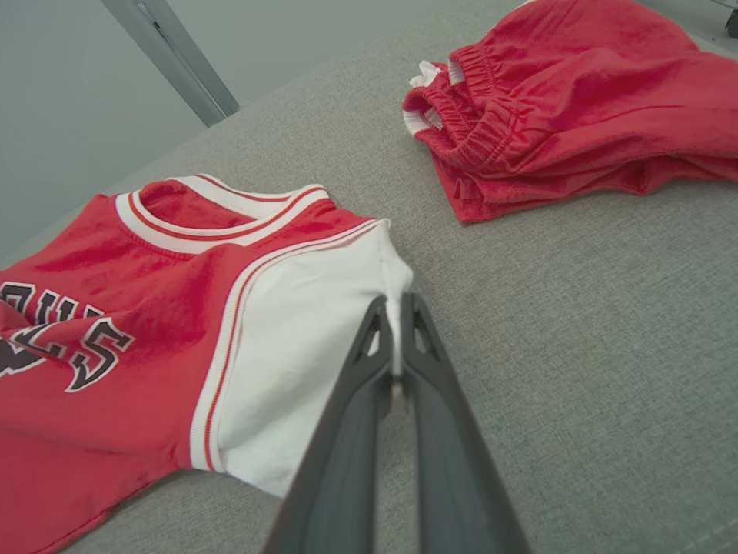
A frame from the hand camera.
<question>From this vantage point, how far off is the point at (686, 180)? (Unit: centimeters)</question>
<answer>19</answer>
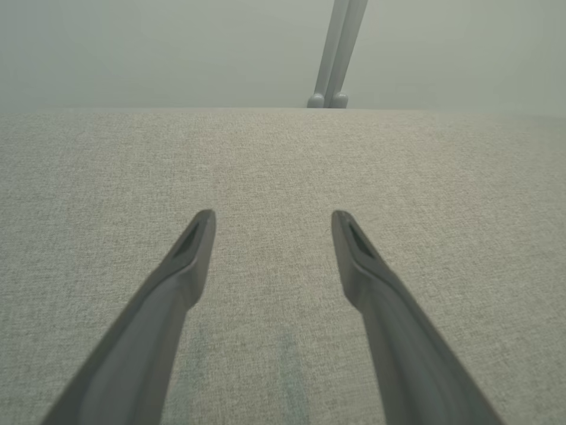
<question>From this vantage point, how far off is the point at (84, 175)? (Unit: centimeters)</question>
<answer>22</answer>
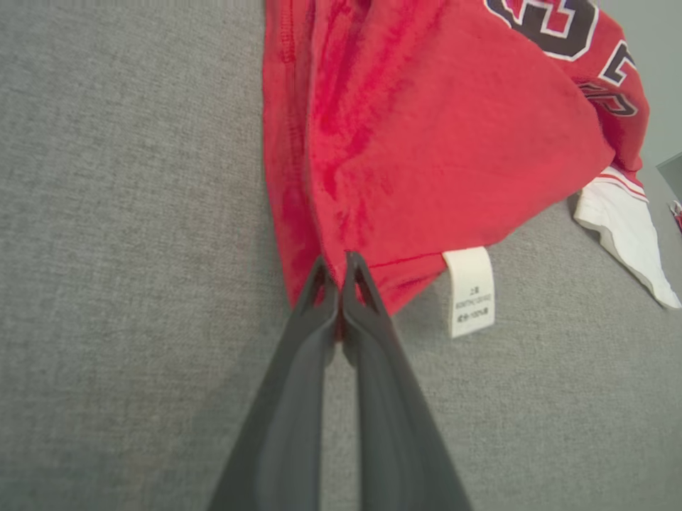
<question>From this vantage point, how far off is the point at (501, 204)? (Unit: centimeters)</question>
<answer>18</answer>
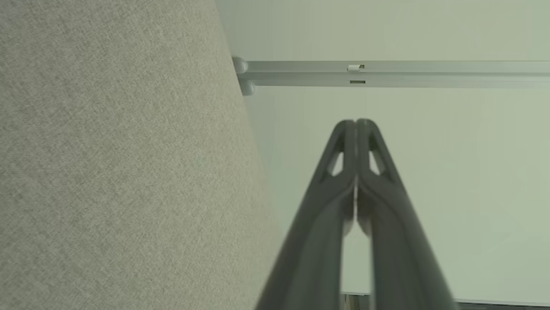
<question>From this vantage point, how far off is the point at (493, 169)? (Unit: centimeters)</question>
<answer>78</answer>
